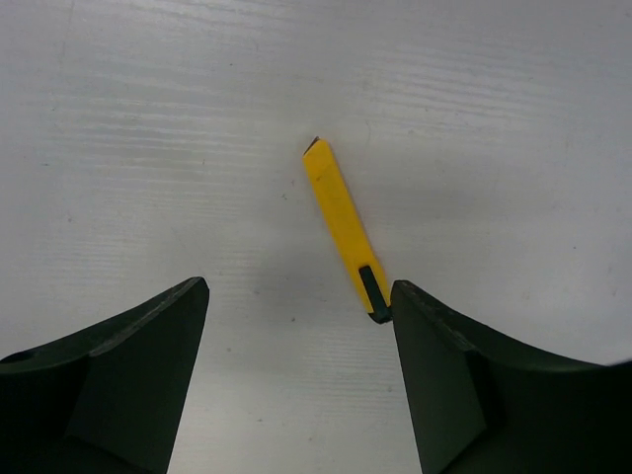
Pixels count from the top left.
Measure the sideways offset of the yellow utility knife from the jaws.
From here, 1.9 cm right.

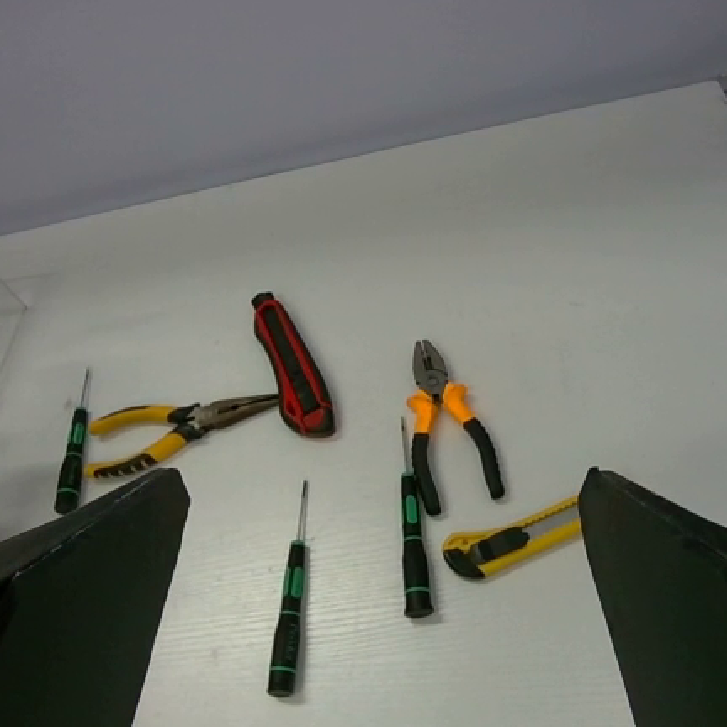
Measure the sideways offset of the green-black screwdriver at x=288, y=630 from the jaws.
From here, 5.6 cm left.

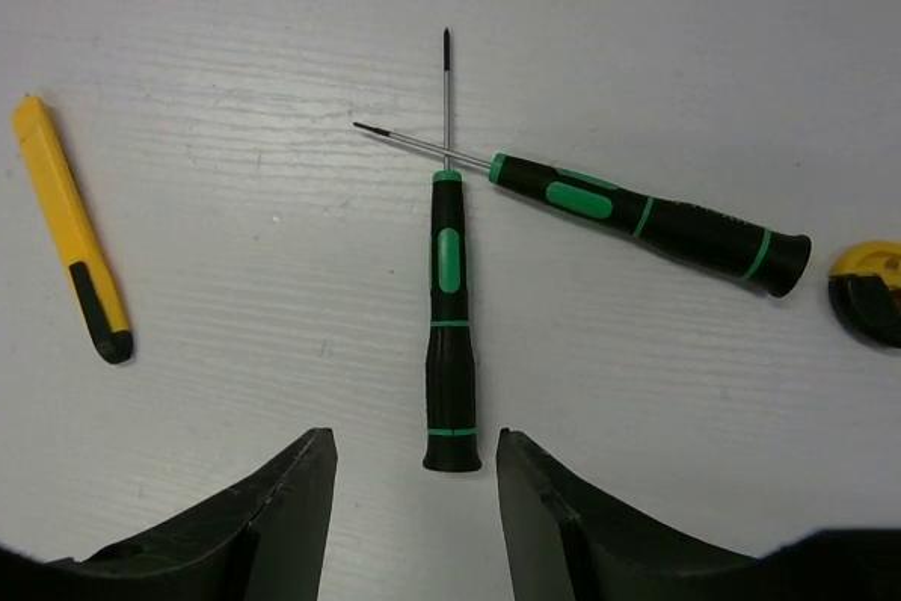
Measure the sideways offset of the yellow utility knife at x=44, y=157 from the jaws.
From here, 13.5 cm left.

